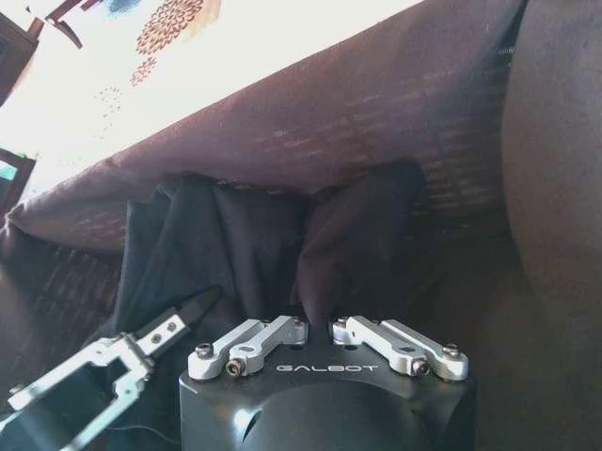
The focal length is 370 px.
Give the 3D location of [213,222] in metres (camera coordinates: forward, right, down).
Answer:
(0.253, -0.057, -0.005)

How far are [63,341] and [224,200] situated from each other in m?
0.202

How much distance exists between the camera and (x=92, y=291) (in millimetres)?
342

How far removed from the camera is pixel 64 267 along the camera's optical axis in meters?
0.330

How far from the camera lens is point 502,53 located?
0.522 feet

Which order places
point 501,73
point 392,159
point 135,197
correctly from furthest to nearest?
point 135,197 → point 392,159 → point 501,73

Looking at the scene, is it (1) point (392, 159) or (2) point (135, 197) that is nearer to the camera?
(1) point (392, 159)

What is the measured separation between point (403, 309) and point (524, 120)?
0.165 meters

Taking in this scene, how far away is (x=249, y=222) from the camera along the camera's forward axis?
254 millimetres

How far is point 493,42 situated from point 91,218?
29.1cm

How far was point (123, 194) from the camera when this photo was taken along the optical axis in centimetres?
26.7

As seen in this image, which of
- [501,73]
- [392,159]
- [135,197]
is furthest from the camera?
[135,197]

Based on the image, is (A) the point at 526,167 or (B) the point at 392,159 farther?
(B) the point at 392,159

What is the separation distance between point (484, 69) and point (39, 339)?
367 mm

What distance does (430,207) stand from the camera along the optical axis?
26.8cm

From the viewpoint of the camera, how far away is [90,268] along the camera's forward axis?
0.342m

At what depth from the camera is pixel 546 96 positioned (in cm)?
14.7

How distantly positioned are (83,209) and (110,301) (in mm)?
108

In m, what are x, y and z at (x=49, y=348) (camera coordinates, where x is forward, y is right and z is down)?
(0.307, -0.208, 0.100)

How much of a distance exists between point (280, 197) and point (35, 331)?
23.3 cm

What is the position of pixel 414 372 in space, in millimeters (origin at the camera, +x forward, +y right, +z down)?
(119, 38, 46)

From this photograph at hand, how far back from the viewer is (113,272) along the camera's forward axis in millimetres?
355
